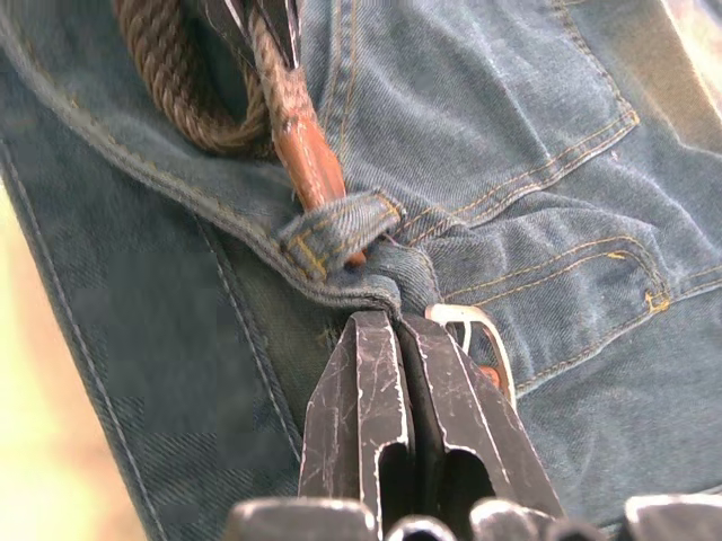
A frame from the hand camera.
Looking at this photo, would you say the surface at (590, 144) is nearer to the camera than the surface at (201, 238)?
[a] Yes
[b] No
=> [b] No
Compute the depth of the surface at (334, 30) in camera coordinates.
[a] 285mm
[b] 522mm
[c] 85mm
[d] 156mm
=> [d] 156mm
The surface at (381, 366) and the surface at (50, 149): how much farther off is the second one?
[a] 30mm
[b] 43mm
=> [b] 43mm
